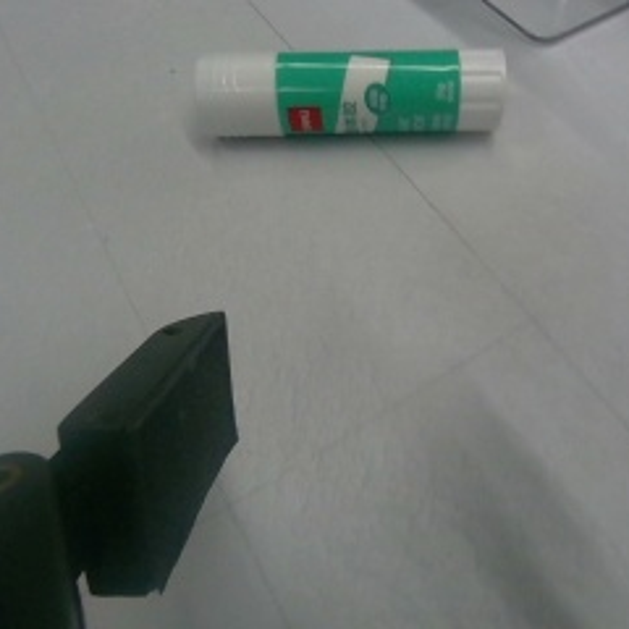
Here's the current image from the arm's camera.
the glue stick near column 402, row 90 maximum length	9.5 cm
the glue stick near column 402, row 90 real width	2.3 cm
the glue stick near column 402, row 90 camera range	17.4 cm
